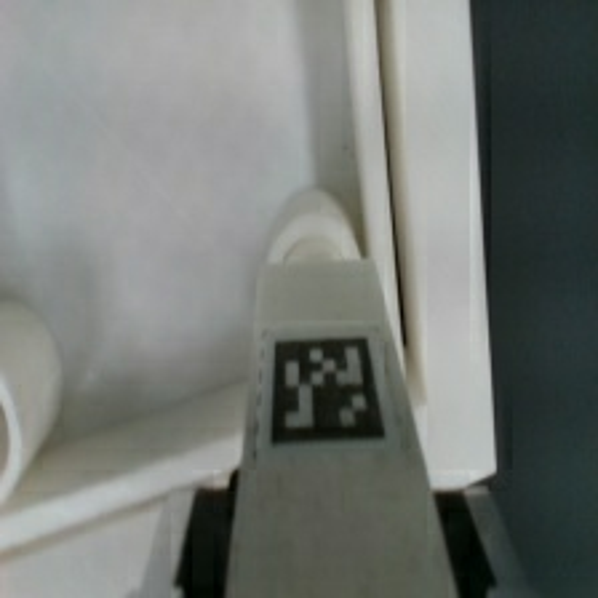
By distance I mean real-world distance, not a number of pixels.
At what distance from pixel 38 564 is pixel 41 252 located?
0.204ft

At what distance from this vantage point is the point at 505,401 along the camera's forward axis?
0.166 m

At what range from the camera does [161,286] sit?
0.157 m

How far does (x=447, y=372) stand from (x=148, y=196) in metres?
0.108

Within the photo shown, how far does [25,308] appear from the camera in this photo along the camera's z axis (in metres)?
0.158

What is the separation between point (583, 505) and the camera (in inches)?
6.82

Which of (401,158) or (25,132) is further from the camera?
(25,132)

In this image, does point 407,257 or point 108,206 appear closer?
point 407,257

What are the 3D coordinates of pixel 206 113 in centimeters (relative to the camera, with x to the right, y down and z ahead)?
(-3.4, -3.5, 14.7)

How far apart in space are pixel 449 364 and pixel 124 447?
11.7 cm

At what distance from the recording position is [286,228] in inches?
5.02

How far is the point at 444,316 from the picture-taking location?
131mm

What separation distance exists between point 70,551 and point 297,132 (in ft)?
0.372

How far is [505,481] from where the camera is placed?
0.171m

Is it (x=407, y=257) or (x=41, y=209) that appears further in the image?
(x=41, y=209)

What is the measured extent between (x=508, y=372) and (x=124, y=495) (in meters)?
0.143

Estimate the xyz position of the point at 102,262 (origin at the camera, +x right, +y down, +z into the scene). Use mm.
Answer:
(-74, -6, 156)

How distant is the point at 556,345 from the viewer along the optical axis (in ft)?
0.533

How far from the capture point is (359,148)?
128 mm

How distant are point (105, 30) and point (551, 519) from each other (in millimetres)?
200

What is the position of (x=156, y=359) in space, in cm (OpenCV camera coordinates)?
(-5.6, 1.4, 16.2)
